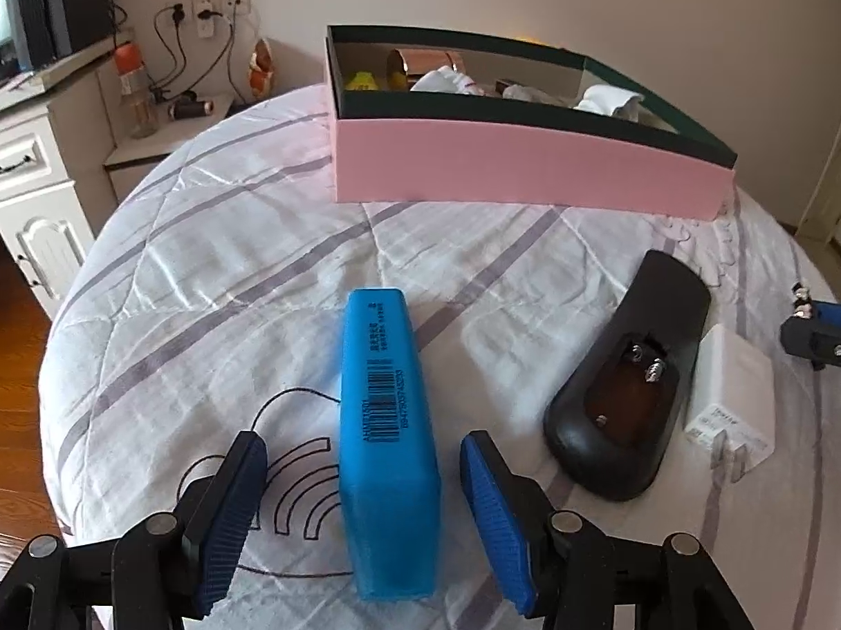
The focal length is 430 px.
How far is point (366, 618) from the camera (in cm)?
8.7
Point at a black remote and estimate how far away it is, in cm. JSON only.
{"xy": [625, 380], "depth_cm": 12.6}
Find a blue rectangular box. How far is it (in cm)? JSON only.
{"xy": [384, 429], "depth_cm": 10.3}
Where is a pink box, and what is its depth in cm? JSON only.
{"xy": [521, 167], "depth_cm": 20.0}
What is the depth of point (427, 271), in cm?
17.1
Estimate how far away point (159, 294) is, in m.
0.16
